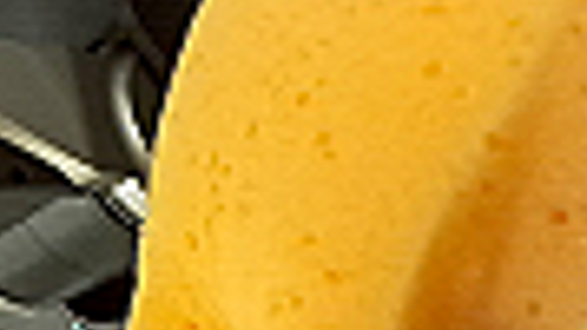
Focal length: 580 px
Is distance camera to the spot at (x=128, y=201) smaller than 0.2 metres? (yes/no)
no
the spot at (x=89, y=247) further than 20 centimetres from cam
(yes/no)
yes
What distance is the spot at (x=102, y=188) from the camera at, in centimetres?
31.1 centimetres
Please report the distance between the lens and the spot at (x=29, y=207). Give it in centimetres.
31.7 centimetres
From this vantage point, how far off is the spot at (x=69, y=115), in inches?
11.8 inches
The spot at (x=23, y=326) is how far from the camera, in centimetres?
49.7 centimetres
